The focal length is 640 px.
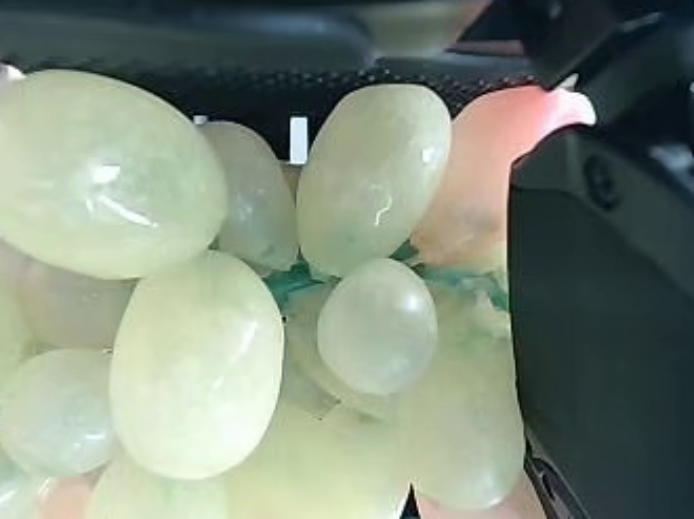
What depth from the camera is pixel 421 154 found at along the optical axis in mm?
88

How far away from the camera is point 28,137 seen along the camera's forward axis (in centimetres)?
6.2

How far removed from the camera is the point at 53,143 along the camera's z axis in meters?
0.06

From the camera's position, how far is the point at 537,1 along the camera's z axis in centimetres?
6.1

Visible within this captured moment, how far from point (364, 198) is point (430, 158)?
0.01 metres

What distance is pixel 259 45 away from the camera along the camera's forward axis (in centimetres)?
5.8

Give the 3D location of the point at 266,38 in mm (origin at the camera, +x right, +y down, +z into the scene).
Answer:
(-7, -19, 58)

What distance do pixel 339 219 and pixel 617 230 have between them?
3.9cm

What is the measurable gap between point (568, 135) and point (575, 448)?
0.04m

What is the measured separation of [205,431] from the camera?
0.243 feet

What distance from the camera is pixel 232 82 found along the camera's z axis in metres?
0.08

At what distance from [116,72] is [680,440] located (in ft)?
0.21

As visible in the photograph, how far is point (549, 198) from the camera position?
67mm

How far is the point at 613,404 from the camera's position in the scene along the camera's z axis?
0.07 metres

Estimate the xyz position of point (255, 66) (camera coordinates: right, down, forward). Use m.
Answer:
(-0.009, -0.018, 0.062)

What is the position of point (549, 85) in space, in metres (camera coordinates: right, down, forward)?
(0.019, -0.017, 0.066)
